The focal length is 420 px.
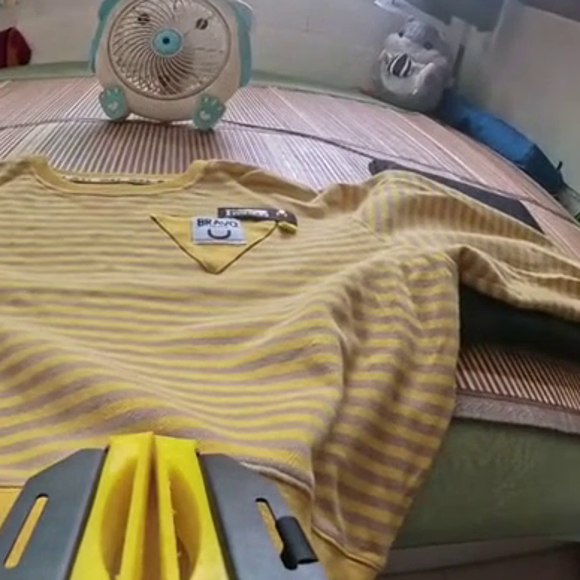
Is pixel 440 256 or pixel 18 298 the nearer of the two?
pixel 18 298

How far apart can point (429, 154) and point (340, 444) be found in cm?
111.0

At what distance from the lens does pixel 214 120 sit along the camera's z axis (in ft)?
2.95

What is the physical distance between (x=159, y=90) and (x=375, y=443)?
842mm

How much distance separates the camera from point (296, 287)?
455 millimetres

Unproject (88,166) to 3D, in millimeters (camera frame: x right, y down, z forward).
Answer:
(-312, -225, 657)

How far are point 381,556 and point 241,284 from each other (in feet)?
0.96

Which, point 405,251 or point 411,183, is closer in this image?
point 405,251

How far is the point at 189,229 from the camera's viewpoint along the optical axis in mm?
526

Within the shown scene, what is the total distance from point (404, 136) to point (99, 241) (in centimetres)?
113.3

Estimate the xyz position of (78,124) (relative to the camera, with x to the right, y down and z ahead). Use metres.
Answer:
(-0.425, -0.396, 0.852)

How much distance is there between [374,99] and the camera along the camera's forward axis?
187.9 cm

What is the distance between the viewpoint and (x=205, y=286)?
1.406 ft

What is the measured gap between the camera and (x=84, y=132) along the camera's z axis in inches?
31.91

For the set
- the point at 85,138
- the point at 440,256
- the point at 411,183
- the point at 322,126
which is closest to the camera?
the point at 440,256

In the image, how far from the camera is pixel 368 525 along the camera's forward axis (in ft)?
1.04

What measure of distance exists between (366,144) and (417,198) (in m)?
0.55

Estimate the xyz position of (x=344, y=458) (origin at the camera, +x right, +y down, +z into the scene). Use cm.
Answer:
(4.9, 13.1, 32.5)

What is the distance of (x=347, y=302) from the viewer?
40.7 cm

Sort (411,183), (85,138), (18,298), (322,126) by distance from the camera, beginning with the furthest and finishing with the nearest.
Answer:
(322,126) → (85,138) → (411,183) → (18,298)

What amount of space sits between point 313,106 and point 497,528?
132.7 cm

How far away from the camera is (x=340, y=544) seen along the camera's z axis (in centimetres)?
28.8

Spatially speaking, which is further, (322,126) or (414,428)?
(322,126)
